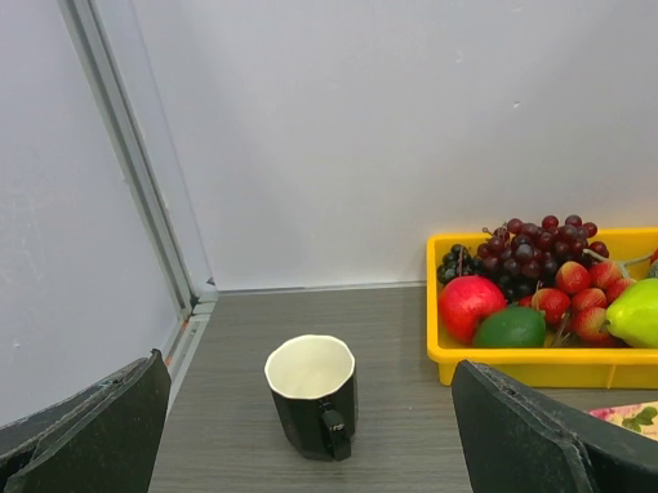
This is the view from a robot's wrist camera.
Counting only the direction the gripper points, the black cup at (311, 371) is ahead of the jaw tips by 198 mm.
The side offset from the fingertips to the black cup at (311, 371) works out to 9 mm left.
